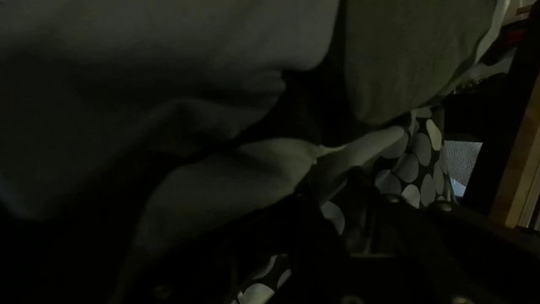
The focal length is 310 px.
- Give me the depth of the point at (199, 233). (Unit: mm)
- 103mm
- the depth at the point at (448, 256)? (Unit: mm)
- 87mm
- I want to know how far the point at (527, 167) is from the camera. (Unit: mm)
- 540mm
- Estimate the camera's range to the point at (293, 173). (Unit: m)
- 0.123m
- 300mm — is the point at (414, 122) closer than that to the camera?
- No
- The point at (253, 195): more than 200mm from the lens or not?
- No
